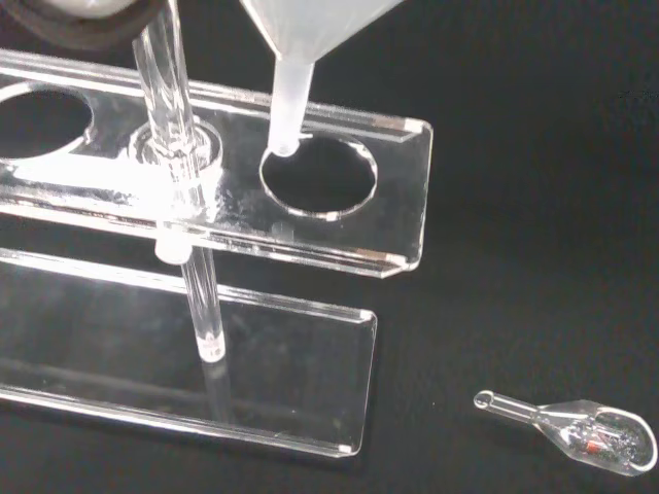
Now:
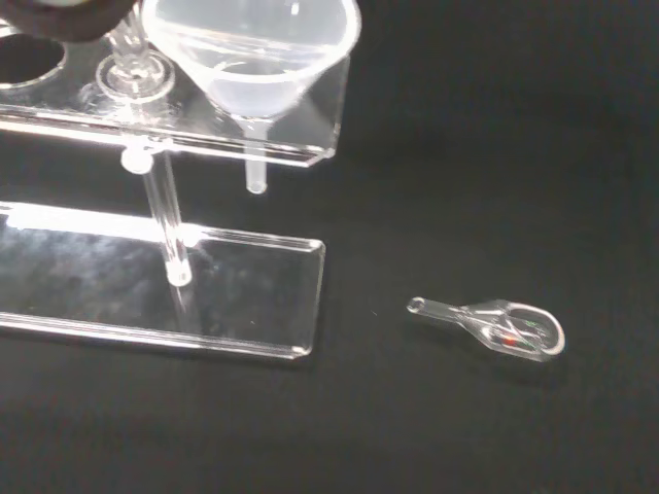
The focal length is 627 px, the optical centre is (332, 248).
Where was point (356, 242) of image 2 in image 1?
[413, 313]
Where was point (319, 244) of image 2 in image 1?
[371, 315]
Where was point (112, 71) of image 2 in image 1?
[148, 145]
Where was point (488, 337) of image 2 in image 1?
[568, 442]
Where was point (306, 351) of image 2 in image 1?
[354, 451]
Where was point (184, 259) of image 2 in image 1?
[219, 332]
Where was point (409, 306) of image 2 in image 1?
[475, 399]
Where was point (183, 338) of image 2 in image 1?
[213, 426]
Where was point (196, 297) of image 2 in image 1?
[229, 376]
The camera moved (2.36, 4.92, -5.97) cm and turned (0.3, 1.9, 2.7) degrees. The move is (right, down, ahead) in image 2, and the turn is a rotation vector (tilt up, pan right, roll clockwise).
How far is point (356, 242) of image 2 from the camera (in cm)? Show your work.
Match in image 1: (413, 313)
Lens distortion: small
With the camera's turn undone = (413, 313) rotated by (-0.3, -1.9, -2.7) degrees = (395, 313)
Disparity in y = 313 − 242 = 71 px
Pixels from centre = 313 − 248 = 65 px
Depth = (focal length × move down − pixels from centre × move ahead) / disparity = (627 × 4.92 − 65 × (-5.97)) / 71 = (3084.84 − (-388.05)) / 71 = 3472.89 / 71 = 48.9 cm
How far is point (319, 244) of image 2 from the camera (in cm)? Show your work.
Match in image 1: (371, 315)
Lens distortion: small
With the camera's turn undone = (371, 315) rotated by (-0.3, -1.9, -2.7) degrees = (353, 317)
Disparity in y = 317 − 244 = 73 px
Pixels from centre = 317 − 248 = 69 px
Depth = (focal length × move down − pixels from centre × move ahead) / disparity = (627 × 4.92 − 69 × (-5.97)) / 73 = (3084.84 − (-411.93)) / 73 = 3496.77 / 73 = 47.9 cm
